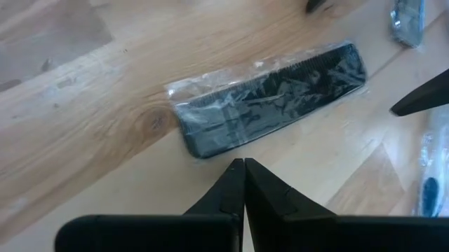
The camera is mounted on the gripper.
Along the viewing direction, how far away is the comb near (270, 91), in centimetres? 12.2 cm.
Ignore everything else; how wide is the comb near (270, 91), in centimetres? 3.7 cm.
